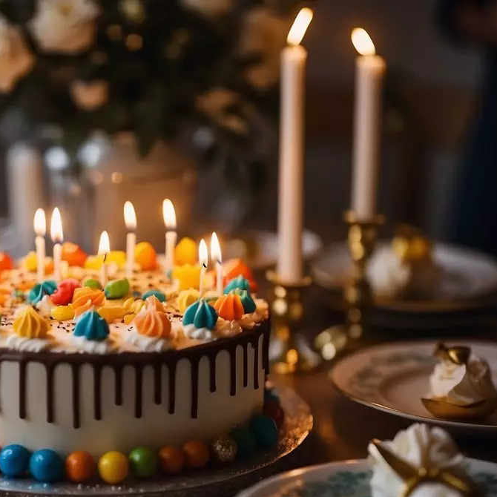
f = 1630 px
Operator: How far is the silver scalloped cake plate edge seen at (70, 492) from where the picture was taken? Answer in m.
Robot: roughly 1.08 metres
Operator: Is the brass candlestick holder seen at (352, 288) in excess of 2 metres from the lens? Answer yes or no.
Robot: no
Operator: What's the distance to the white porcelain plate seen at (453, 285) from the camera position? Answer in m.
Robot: roughly 1.54 metres
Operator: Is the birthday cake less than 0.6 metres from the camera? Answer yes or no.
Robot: no
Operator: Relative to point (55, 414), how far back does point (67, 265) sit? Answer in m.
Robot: roughly 0.18 metres
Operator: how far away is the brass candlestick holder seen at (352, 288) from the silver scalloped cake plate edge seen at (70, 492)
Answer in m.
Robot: roughly 0.44 metres
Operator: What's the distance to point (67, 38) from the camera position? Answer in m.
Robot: roughly 1.43 metres
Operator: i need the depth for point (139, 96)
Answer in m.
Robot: roughly 1.50 metres
